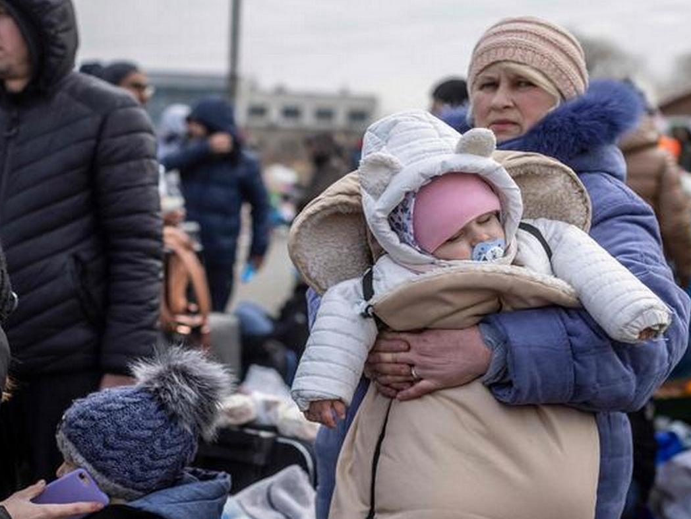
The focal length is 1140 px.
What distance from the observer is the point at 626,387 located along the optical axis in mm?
2206

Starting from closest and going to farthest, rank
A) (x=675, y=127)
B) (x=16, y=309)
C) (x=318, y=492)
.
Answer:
(x=318, y=492) → (x=16, y=309) → (x=675, y=127)

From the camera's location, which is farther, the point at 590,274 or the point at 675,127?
the point at 675,127

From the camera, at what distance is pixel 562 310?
7.25ft

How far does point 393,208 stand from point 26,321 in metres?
1.54

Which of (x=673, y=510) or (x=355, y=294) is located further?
(x=673, y=510)

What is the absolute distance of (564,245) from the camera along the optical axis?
2257 mm

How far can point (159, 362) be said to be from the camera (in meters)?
2.54

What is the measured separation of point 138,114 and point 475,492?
180cm

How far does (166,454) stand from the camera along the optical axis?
2437 mm

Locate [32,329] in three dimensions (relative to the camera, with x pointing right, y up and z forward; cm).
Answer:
(-91, -20, 331)

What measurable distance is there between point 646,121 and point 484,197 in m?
3.15

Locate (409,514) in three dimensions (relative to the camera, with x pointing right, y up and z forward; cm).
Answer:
(12, -48, 215)

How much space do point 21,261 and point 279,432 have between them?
3.72 feet

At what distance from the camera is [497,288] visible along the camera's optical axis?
2.15 meters

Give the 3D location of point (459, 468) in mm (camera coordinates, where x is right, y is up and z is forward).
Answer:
(213, -390, 2142)

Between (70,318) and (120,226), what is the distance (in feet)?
1.02

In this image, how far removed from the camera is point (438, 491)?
2131mm

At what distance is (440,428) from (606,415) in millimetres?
433

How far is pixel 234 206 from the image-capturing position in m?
7.37

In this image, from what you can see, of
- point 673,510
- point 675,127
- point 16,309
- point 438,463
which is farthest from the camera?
point 675,127

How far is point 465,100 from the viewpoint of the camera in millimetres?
5295

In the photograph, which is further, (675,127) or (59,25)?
(675,127)
